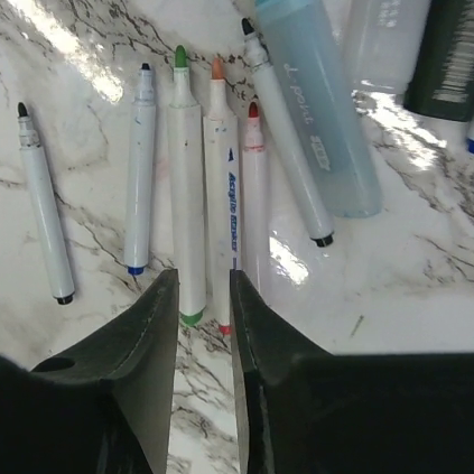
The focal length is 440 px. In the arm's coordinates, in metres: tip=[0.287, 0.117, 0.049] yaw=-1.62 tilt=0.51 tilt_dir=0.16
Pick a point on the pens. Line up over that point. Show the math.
Pens: pixel (187, 208)
Spot straight below the gripper: (216, 237)
Offset right in the picture ≈ -0.012 m
Offset up in the picture ≈ 0.012 m
Picture right, in the arm's axes = (cos(yaw), sin(yaw)) = (cos(-1.62), sin(-1.62)) = (-0.049, -0.999)
Picture up, in the arm's axes = (-sin(yaw), cos(yaw)) = (0.999, -0.049)
Move = offset right × picture right + offset up × picture up = -0.012 × (-0.049, -0.999) + 0.012 × (0.999, -0.049) = (0.013, 0.011) m
Target = tip + move = (0.287, 0.117) + (0.013, 0.011) = (0.300, 0.128) m
Distance to move = √(0.013² + 0.011²) = 0.017 m
Lined up before moving (within 0.02 m)? 0.017 < 0.02, so yes
